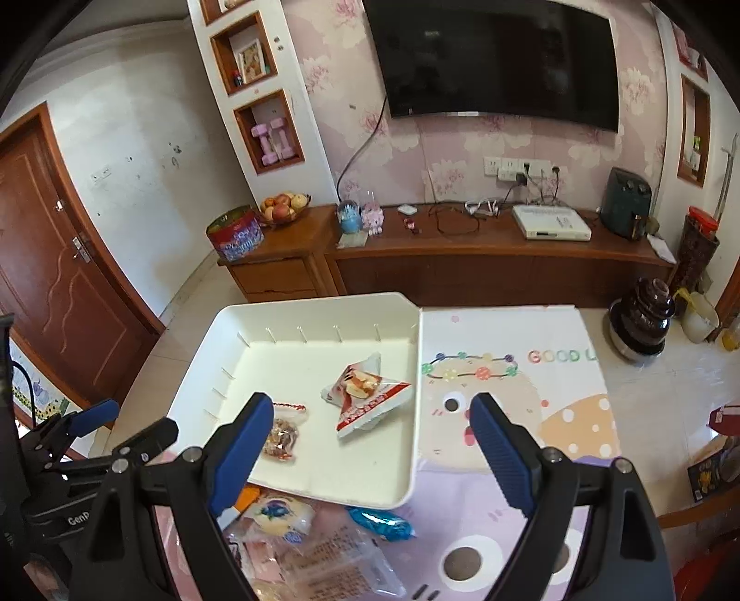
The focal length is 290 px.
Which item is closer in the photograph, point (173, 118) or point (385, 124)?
point (385, 124)

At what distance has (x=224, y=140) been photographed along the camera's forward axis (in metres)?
2.152

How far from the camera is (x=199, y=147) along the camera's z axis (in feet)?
6.160

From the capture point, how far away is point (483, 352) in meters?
0.362

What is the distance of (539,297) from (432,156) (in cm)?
82.6

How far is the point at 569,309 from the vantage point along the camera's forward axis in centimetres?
37.2

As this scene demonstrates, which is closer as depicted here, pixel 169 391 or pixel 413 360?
pixel 413 360

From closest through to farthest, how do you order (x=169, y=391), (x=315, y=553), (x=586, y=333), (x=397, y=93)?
(x=315, y=553)
(x=586, y=333)
(x=397, y=93)
(x=169, y=391)

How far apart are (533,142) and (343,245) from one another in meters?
1.033

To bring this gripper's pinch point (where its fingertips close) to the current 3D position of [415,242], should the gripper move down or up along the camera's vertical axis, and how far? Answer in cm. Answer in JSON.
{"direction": "up", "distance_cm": 34.6}

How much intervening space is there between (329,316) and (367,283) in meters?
0.950

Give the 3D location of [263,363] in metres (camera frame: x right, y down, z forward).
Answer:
(-0.171, 0.072, 0.427)

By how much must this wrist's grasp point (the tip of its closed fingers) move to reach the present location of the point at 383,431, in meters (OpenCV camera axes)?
(0.014, 0.097, 0.188)

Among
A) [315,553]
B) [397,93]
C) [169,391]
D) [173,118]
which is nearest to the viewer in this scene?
[315,553]

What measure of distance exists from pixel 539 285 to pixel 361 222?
2.814ft

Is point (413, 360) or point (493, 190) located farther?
point (493, 190)

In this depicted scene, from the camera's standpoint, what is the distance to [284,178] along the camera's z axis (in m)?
1.253

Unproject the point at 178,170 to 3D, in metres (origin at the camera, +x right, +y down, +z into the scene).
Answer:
(-1.624, -1.253, 1.730)

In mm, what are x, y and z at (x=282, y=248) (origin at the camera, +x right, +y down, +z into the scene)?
(-357, -285, 1084)

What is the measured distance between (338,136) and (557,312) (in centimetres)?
124.8

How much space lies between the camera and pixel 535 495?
5.8 cm

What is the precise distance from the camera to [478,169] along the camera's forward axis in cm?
114.3

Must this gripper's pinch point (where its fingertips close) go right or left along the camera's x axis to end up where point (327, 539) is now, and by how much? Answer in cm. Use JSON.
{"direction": "left", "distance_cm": 4.3}

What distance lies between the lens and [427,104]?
36.28 inches

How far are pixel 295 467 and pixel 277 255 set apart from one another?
0.949m

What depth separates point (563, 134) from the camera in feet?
2.847

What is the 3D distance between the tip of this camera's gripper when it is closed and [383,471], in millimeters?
202
